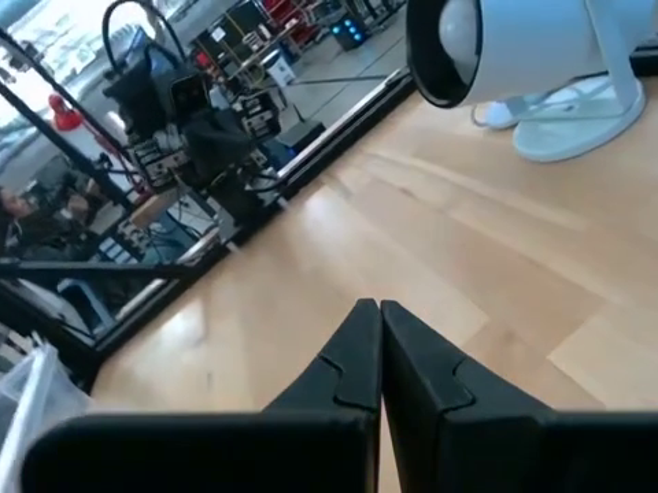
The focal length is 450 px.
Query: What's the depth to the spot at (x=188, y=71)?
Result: It's roughly 51.0 cm from the lens.
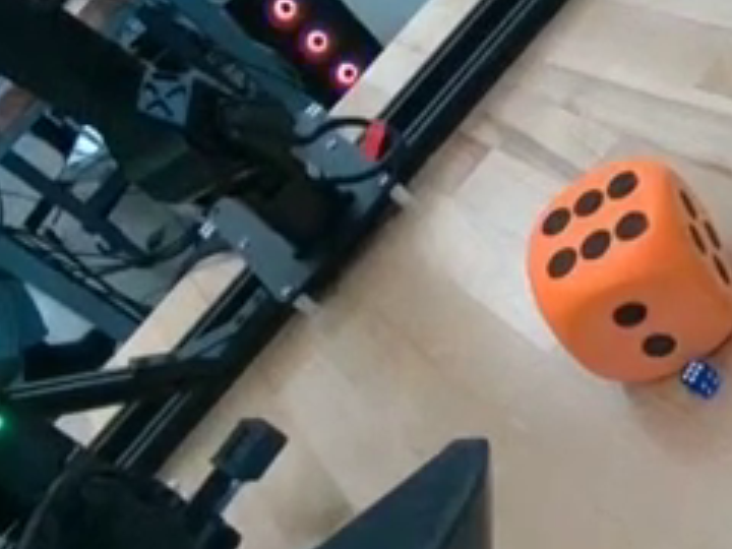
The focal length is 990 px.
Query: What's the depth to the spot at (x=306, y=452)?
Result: It's roughly 65.8 cm from the lens.
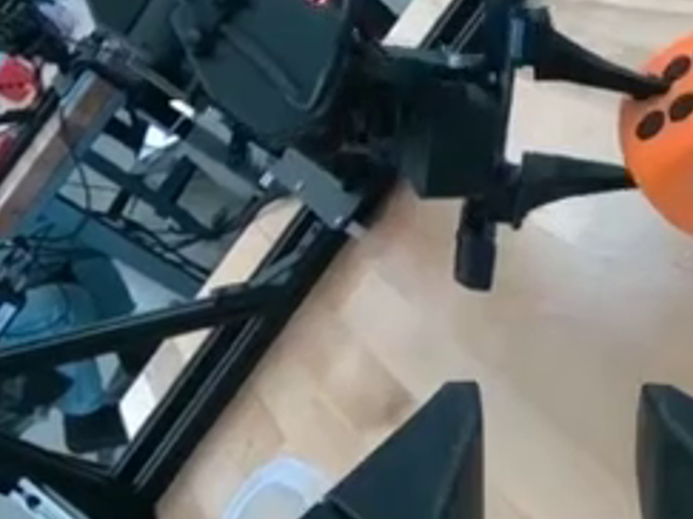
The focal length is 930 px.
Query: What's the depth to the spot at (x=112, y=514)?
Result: It's roughly 79.8 cm from the lens.
